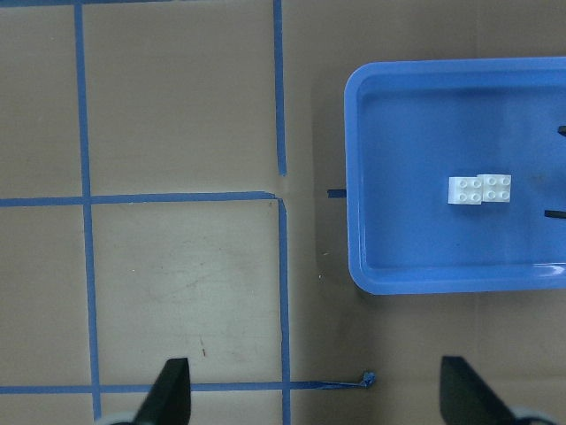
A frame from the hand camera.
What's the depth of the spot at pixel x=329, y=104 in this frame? 49.7 cm
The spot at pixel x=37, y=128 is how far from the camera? 50.2 cm
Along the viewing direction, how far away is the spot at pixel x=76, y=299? 51.2 cm
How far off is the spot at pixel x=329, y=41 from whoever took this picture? 49.4 cm
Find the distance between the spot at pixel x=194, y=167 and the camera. 50.3 cm
